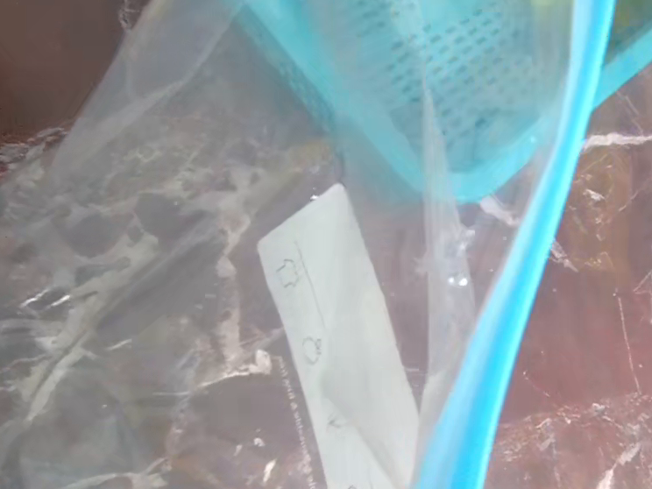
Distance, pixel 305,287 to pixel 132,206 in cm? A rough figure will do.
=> ~10cm
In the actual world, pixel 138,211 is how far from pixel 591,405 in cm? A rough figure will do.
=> About 28cm.
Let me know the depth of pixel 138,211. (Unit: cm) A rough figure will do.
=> Pixel 138,211 sits about 34cm away.
